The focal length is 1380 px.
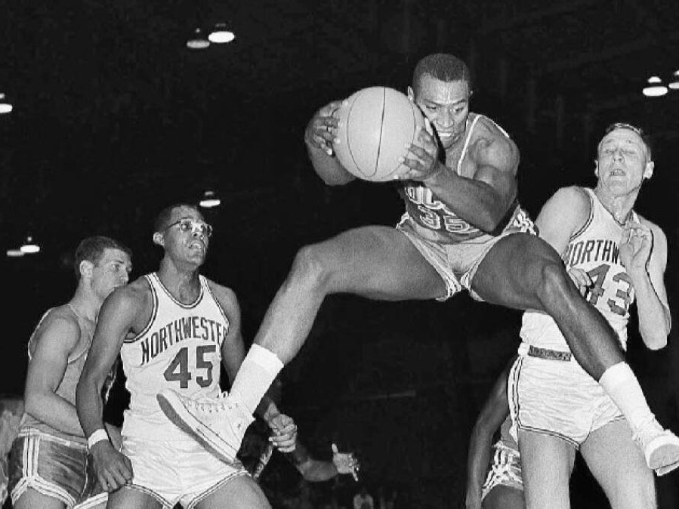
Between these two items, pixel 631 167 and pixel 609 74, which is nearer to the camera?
pixel 631 167

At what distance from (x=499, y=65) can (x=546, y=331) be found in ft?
21.2

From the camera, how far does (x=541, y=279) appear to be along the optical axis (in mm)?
4253

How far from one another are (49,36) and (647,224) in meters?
6.23

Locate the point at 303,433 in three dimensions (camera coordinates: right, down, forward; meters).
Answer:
(-0.34, 1.67, 12.87)

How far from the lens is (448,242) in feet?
15.0

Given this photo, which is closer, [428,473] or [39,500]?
[39,500]

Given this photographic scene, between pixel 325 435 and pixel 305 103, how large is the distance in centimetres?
318

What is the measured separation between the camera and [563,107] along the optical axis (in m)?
12.0

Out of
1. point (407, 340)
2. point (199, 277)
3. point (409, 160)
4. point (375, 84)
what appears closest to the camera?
point (409, 160)

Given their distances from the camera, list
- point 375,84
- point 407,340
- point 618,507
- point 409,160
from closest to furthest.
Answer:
point 409,160, point 618,507, point 375,84, point 407,340

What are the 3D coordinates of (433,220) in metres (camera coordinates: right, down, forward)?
(0.31, -0.11, 4.51)

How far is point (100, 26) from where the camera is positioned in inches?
402

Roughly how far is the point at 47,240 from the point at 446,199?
370 inches

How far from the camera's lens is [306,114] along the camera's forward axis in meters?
12.0

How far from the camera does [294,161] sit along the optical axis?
12979mm

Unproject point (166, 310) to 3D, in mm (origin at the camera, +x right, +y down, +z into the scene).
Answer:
(-719, 231, 5724)

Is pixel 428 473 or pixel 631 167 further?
pixel 428 473

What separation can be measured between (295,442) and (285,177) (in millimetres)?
8078

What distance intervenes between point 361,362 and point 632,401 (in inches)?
359

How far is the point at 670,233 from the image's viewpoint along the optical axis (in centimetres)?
1267

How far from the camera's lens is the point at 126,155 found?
12213 mm

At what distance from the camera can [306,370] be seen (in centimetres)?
1310
